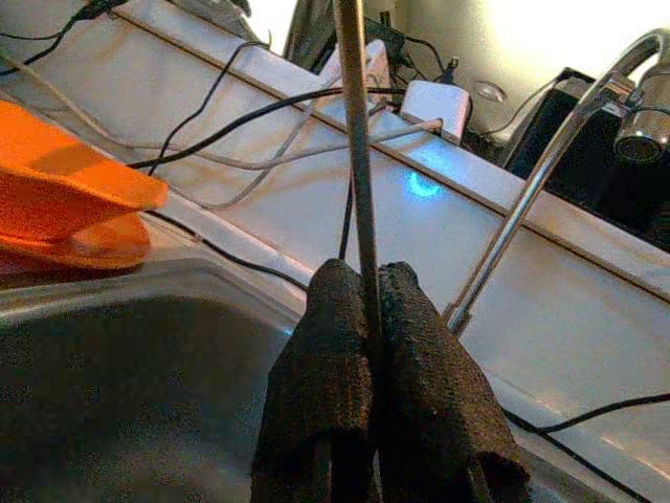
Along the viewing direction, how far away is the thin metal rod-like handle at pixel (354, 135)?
6.6 cm
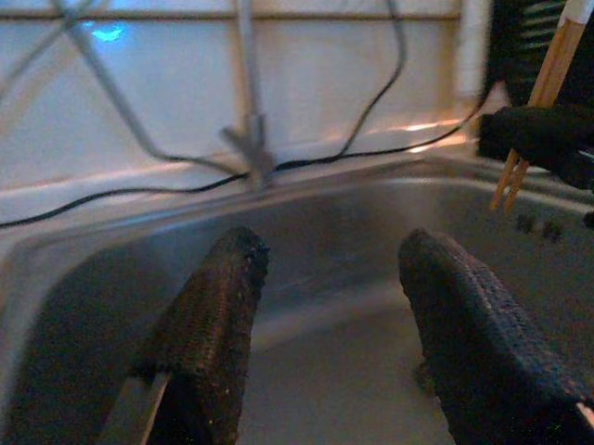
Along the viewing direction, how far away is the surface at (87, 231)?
36.9 cm
